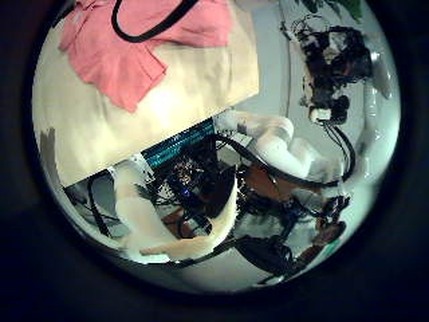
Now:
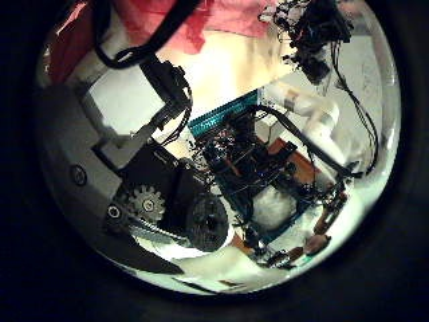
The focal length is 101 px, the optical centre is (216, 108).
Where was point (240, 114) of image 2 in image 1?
[198, 145]
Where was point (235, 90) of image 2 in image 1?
[185, 121]
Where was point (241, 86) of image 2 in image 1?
[191, 117]
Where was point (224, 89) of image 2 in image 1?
[173, 121]
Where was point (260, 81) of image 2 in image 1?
[211, 111]
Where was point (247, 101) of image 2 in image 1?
[203, 131]
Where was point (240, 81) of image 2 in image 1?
[189, 112]
